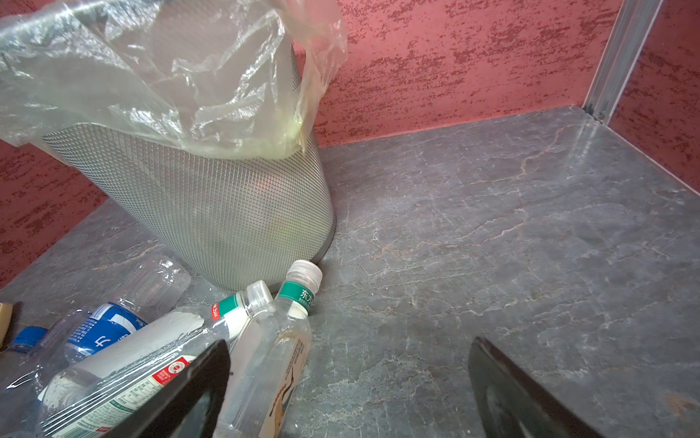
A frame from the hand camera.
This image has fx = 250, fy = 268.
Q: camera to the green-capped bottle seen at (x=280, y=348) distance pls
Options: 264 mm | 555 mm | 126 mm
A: 264 mm
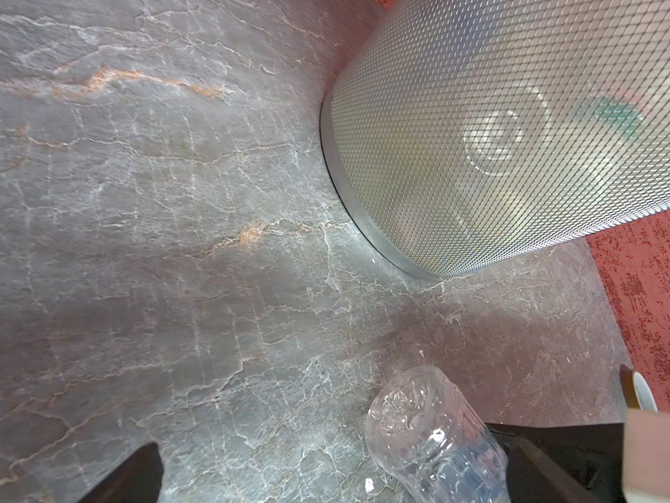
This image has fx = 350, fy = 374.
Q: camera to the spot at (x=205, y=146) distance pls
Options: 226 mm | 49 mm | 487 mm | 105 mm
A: 226 mm
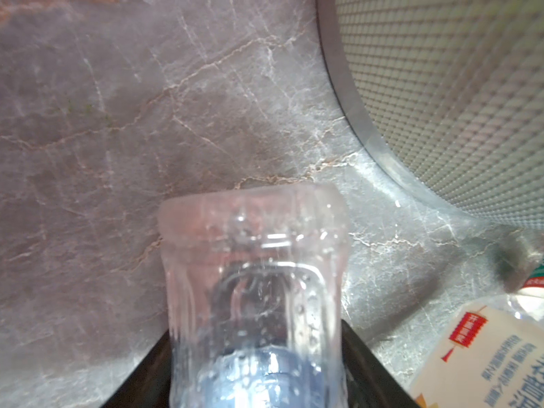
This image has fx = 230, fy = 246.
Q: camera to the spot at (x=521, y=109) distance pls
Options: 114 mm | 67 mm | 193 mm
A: 67 mm
